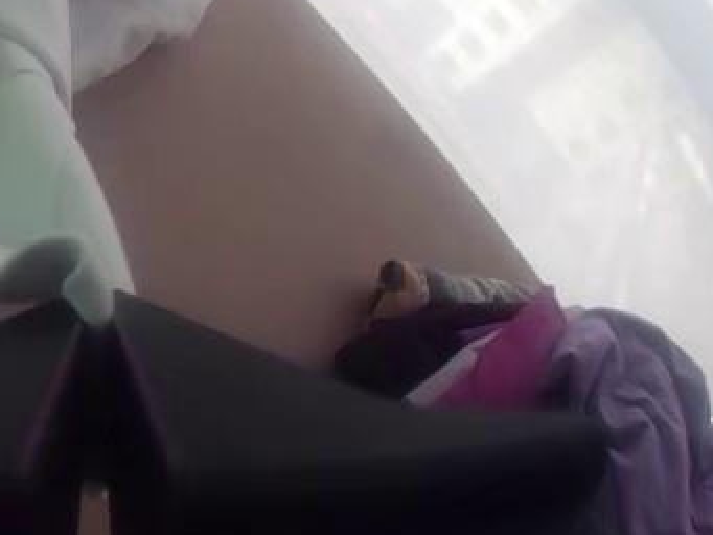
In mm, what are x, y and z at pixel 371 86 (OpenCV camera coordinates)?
(14, -138, 550)

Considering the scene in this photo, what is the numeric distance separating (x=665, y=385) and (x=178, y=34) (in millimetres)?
373

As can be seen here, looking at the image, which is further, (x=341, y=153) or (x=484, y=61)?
(x=484, y=61)

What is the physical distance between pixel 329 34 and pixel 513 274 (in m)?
0.24

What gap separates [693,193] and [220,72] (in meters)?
0.54

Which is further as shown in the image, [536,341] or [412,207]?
[412,207]

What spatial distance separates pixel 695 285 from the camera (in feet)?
2.54

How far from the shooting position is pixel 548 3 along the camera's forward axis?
68.1cm

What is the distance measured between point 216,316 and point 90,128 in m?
0.13

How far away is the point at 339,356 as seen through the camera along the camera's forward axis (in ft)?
1.42

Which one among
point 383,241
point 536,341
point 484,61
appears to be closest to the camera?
point 536,341

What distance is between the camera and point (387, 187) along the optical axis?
1.707 feet

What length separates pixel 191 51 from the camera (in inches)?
17.43

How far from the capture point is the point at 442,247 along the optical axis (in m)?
0.54

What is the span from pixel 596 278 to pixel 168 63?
1.957ft

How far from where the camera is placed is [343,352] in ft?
1.41

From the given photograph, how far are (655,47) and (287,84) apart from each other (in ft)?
1.31

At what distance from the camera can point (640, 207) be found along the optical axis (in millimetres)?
758

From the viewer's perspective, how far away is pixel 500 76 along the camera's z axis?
0.75 m

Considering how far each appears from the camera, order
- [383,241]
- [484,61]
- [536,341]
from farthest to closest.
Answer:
[484,61]
[383,241]
[536,341]

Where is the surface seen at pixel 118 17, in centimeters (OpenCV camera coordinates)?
(-13.5, -14.5, 38.1)

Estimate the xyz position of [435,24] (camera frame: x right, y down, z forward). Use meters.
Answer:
(0.095, -0.252, 0.743)
